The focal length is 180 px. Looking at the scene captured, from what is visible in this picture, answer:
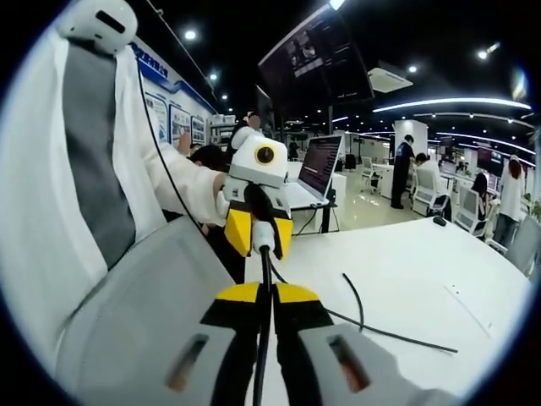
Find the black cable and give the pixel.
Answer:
(266, 274)

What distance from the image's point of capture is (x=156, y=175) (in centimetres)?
30.3

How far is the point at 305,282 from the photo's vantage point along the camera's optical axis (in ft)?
1.428

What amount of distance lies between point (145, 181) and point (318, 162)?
62.7cm

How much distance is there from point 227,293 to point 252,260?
470mm

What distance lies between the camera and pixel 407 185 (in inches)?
111.64

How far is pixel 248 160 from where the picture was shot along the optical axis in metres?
0.238

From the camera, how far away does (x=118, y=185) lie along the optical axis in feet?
0.595

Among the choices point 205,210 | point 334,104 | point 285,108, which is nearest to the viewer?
point 205,210

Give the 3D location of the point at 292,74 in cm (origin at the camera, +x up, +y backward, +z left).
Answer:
(55.4, -60.6, -9.5)

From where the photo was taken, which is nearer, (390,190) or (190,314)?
(190,314)

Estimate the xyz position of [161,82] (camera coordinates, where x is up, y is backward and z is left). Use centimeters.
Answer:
(170.4, -170.1, 152.2)

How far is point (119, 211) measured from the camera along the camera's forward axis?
0.577 ft

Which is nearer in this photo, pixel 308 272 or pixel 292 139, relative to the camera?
pixel 308 272

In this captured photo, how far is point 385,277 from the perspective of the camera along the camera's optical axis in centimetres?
40.7

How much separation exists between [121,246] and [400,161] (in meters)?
3.781

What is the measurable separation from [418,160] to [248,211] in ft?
10.547

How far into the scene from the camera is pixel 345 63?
0.380 metres

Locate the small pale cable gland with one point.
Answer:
(264, 239)
